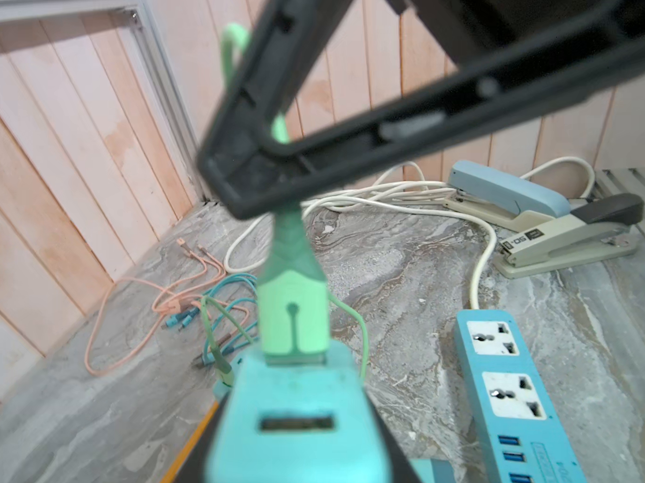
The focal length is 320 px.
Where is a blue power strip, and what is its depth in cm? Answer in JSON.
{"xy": [528, 452], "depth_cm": 21.2}
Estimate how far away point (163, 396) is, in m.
0.333
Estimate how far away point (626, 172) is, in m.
0.470
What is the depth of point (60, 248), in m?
0.462
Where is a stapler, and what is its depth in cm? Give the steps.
Pixel: (587, 236)
Edge pixels: (564, 215), (576, 265)
Size in pixels = √((576 − 564)² + (265 − 215)²) = 51 px
True size ≈ 5.4 cm
Distance from the camera = focal length × true size / size in pixels = 320 × 5.4 / 51 = 33.9 cm
